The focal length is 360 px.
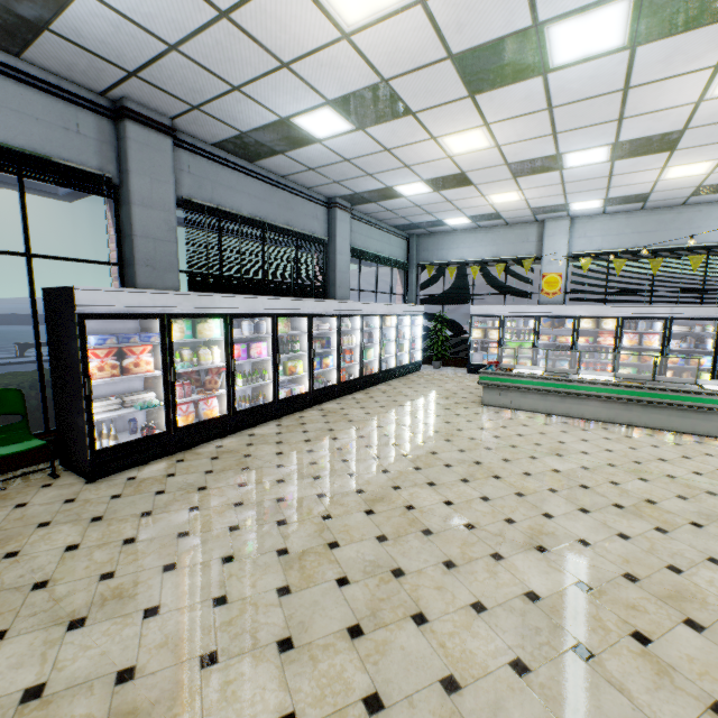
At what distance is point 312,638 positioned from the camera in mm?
2264

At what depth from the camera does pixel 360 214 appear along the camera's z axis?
1084 cm

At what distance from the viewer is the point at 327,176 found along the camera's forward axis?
7.95 meters

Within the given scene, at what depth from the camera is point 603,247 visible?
1080 cm

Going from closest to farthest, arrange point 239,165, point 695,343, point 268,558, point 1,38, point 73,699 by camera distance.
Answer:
point 73,699 < point 268,558 < point 1,38 < point 239,165 < point 695,343

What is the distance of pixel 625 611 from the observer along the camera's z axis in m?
2.49

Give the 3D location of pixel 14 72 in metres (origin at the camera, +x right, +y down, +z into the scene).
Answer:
(-4.10, -3.41, 4.27)

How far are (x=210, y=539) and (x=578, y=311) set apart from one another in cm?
1083

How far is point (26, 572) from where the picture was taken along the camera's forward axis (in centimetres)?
280

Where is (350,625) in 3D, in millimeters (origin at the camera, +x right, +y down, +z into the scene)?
(-55, 1754, 2363)

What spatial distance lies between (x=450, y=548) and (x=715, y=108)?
23.3 ft

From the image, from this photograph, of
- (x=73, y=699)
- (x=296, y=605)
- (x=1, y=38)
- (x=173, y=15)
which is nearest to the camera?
(x=73, y=699)

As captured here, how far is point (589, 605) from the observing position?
2.55 metres

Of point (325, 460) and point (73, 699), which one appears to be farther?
point (325, 460)

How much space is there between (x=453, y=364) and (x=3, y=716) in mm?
13051

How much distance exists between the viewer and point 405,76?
4551mm

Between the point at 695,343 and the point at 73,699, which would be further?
the point at 695,343

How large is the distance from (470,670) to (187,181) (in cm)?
731

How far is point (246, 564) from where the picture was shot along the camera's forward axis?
2916mm

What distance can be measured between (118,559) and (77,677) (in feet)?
3.43

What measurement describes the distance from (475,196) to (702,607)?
8.94 m

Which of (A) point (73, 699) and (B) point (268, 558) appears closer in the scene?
(A) point (73, 699)

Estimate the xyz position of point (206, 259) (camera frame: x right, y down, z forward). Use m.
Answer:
(-2.74, -1.79, 6.46)
